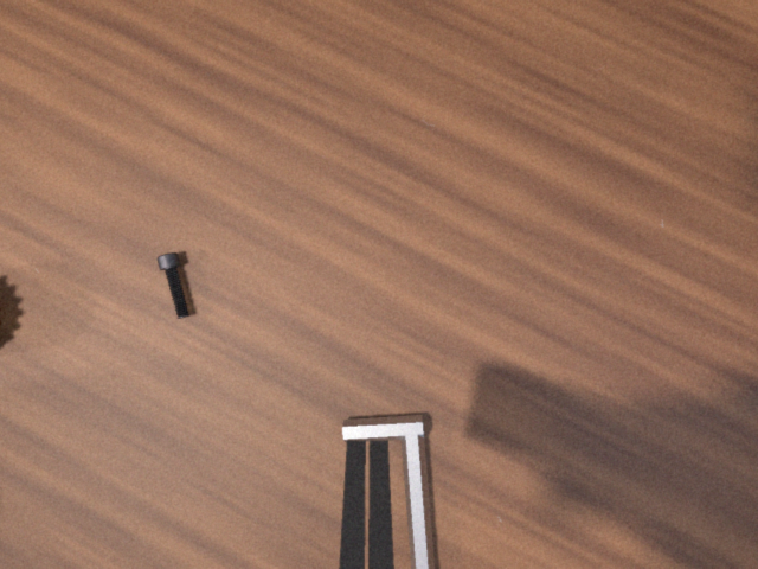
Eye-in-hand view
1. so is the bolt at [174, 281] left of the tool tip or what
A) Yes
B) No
A)
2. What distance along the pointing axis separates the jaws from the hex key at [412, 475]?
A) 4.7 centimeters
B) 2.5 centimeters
A)
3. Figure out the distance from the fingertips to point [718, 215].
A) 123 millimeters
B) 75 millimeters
A)
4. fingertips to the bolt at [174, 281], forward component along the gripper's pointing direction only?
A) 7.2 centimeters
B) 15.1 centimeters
A)
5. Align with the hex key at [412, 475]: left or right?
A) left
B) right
B)
